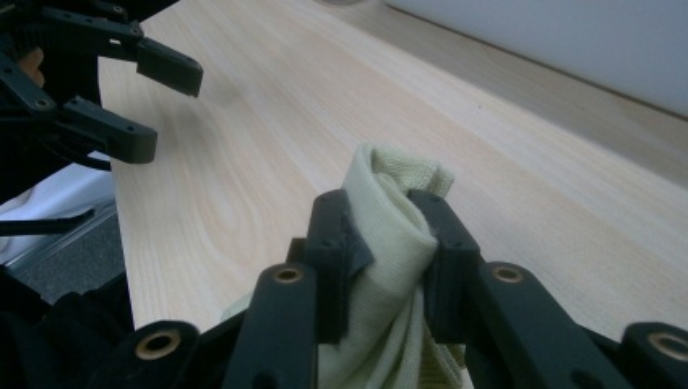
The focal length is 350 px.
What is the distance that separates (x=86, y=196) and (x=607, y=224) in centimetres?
148.2

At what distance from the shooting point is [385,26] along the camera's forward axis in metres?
0.263

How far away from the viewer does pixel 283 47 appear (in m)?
0.289

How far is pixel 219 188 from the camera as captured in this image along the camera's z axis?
0.212m

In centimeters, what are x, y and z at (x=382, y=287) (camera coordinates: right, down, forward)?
(0.9, 2.1, 7.8)

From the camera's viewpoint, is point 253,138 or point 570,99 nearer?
point 570,99

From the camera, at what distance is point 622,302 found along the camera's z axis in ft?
0.392

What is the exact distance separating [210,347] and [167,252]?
0.151 meters

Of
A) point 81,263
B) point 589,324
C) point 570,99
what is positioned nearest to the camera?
point 589,324

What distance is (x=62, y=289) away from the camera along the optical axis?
3.540 feet

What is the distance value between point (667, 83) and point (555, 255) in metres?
0.084

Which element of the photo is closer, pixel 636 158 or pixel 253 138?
pixel 636 158

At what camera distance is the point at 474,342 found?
0.233 ft

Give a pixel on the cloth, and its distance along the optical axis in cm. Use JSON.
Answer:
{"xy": [382, 190], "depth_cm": 8.9}

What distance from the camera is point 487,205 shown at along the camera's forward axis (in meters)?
0.155

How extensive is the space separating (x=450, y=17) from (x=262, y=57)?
0.151 meters

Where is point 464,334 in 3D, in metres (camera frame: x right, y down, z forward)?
(0.026, 0.030, 0.076)

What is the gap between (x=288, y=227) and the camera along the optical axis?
0.180 metres
